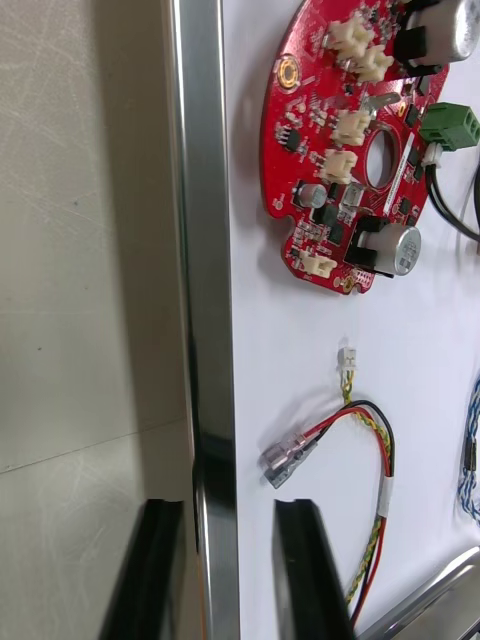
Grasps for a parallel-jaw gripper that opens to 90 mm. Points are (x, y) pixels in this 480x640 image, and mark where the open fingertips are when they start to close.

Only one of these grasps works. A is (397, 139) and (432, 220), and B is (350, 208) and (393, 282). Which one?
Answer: B

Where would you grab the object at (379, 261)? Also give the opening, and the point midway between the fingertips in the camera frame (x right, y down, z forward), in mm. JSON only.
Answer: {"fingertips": [[362, 301], [390, 183]], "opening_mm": 41, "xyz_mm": [50, -26, 136]}

